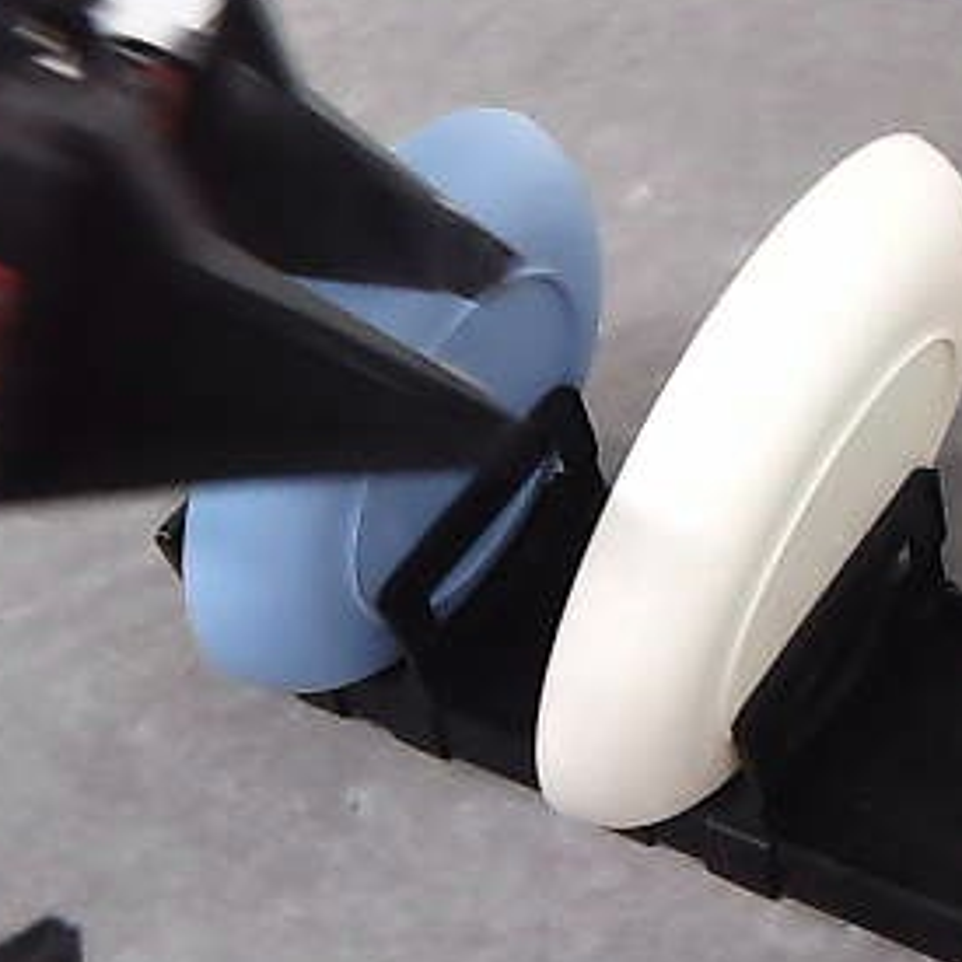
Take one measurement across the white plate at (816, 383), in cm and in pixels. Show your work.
Real size ≈ 18.2 cm
Edge pixels: (555, 802), (957, 174)
Apparent size = √((957 - 555)² + (802 - 174)²) = 746 px
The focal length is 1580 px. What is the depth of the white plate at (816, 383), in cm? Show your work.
Depth = focal length × real size / apparent size = 1580 × 18.2 / 746 = 38.5 cm
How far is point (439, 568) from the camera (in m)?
0.503
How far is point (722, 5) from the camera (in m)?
0.841
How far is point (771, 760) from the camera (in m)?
0.433
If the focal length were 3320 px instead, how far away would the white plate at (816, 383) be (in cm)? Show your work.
Depth = focal length × real size / apparent size = 3320 × 18.2 / 746 = 81.0 cm
